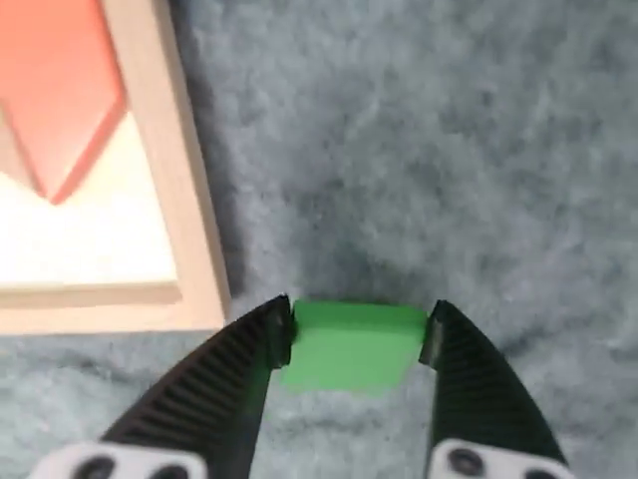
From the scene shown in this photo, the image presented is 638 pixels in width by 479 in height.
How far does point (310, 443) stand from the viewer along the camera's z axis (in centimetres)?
16.4

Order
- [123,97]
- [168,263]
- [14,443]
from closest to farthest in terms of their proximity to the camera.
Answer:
[123,97] → [168,263] → [14,443]

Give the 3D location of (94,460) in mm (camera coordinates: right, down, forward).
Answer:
(-35, 36, 72)

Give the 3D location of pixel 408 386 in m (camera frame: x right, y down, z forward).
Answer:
(0.031, 0.050, 0.149)

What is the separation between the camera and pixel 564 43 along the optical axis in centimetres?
9.5

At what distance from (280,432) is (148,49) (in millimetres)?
130

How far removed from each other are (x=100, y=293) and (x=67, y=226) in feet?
0.072

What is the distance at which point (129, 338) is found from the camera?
0.144 m

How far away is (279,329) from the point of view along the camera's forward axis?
0.375 ft

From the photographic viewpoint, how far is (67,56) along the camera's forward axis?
0.320 feet

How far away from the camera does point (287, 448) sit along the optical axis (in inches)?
6.56

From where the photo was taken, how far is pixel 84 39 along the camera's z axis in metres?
0.095

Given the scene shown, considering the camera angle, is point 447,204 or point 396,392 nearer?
point 447,204

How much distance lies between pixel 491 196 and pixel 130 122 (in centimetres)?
9.1

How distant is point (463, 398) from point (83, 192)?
105 millimetres

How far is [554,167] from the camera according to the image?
10.9 cm

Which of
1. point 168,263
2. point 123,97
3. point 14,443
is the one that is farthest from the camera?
point 14,443

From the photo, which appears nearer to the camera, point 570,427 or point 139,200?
point 139,200

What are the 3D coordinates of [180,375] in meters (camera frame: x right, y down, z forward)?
(-0.028, 0.029, 0.095)

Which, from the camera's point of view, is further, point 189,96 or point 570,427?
point 570,427

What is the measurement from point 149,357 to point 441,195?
0.105 m

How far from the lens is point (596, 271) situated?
0.403 ft

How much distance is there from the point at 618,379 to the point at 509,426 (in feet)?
0.279
